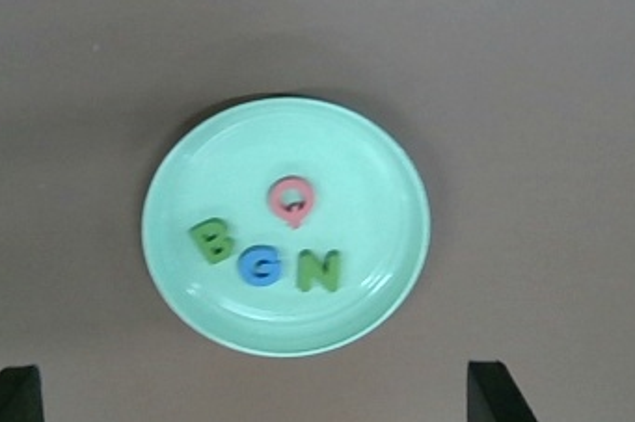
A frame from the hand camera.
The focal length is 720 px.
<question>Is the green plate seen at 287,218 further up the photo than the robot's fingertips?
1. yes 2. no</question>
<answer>1. yes</answer>
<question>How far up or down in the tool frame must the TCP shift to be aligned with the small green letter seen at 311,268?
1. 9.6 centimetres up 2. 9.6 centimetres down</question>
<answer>2. 9.6 centimetres down</answer>
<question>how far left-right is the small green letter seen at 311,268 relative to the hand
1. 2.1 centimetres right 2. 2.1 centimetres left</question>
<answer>1. 2.1 centimetres right</answer>
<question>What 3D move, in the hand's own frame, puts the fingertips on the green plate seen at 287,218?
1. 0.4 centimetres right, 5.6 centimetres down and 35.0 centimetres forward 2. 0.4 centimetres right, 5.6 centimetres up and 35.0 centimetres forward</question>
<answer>1. 0.4 centimetres right, 5.6 centimetres down and 35.0 centimetres forward</answer>
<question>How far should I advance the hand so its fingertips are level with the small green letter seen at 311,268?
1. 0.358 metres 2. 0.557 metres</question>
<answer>1. 0.358 metres</answer>
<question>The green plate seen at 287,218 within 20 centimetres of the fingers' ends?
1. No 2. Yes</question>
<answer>1. No</answer>
